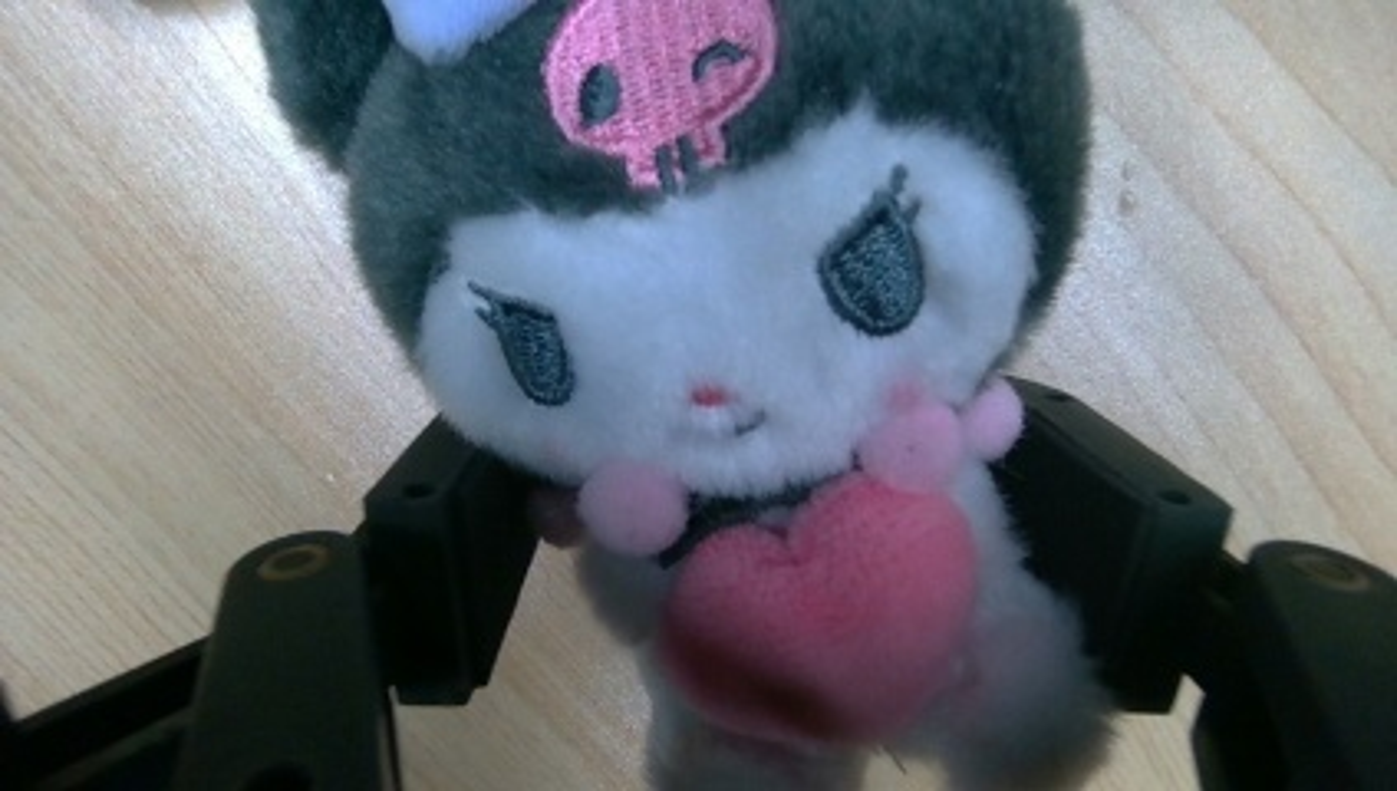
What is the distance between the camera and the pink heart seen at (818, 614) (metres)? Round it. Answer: 0.06 m.
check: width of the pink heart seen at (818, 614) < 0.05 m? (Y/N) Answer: Y.
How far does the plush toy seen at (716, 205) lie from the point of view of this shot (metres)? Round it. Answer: 0.05 m.
